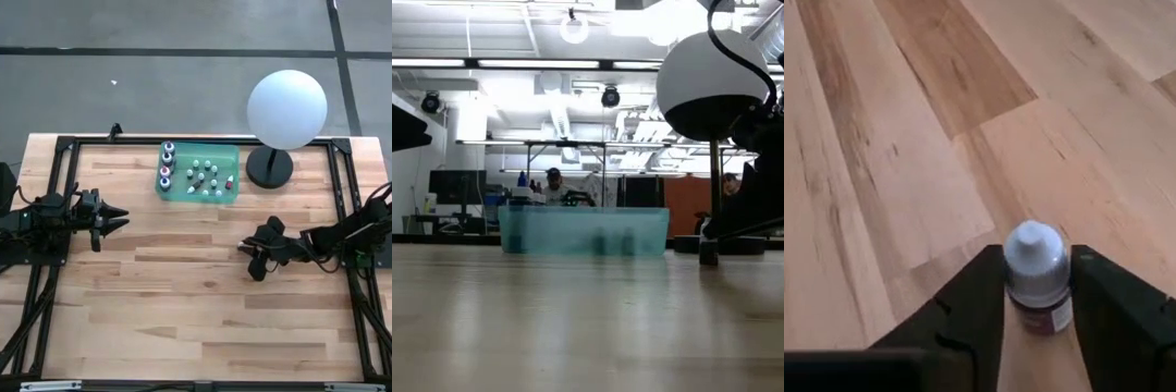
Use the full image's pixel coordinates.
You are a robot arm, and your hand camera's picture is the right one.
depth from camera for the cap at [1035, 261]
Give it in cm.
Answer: 9.4cm
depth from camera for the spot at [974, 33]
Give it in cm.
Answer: 22.2cm
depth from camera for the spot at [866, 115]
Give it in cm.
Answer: 20.1cm
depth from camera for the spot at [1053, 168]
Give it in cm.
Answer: 16.3cm
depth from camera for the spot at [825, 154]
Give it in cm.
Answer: 19.1cm
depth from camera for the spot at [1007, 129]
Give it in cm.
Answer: 17.8cm
